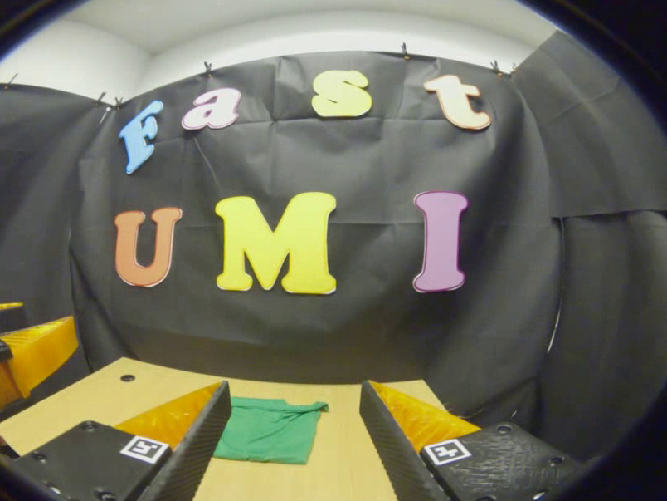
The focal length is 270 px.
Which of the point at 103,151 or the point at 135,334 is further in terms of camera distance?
the point at 103,151

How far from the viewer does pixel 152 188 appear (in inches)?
29.73

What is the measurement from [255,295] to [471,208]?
0.70 meters

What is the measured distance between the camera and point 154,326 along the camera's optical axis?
0.69 m

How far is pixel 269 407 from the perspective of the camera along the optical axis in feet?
1.90

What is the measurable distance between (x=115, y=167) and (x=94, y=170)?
0.493 ft

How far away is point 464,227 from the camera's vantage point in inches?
28.29

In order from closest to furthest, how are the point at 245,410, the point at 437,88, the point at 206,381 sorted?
the point at 245,410 → the point at 206,381 → the point at 437,88

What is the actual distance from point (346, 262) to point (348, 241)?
0.220 feet

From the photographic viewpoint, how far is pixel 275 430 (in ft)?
1.54

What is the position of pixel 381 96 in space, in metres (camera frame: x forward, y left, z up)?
(0.783, -0.188, 0.617)

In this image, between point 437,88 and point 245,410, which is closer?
point 245,410

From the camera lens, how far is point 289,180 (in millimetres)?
758

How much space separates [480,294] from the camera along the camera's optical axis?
70.8 cm

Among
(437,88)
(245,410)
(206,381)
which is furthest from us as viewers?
(437,88)

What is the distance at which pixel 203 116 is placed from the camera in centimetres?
78.4

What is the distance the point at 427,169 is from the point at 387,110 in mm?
281

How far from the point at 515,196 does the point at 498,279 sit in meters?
0.31

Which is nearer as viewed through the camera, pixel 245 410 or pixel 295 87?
pixel 245 410

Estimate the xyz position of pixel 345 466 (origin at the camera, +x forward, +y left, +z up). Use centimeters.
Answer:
(36.5, -4.7, -48.9)

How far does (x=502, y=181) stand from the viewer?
2.371 feet

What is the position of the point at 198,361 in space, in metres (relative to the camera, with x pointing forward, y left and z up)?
(0.713, 0.432, -0.406)

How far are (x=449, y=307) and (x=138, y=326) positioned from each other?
1016mm
